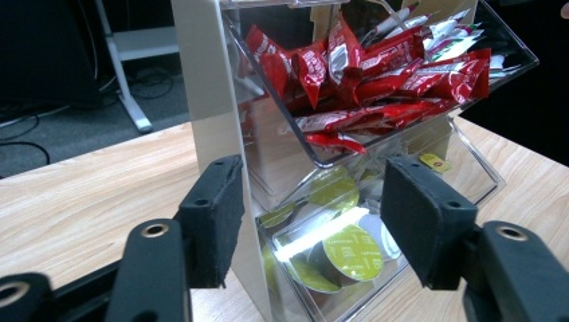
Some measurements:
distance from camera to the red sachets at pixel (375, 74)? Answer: The red sachets at pixel (375, 74) sits about 15.5 cm away.
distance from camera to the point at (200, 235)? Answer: The point at (200, 235) sits about 7.4 cm away.
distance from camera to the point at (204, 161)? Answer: The point at (204, 161) sits about 23.8 cm away.
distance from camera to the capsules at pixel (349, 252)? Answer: The capsules at pixel (349, 252) sits about 22.4 cm away.
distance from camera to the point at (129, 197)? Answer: The point at (129, 197) sits about 36.0 cm away.
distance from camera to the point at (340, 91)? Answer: The point at (340, 91) sits about 14.4 cm away.
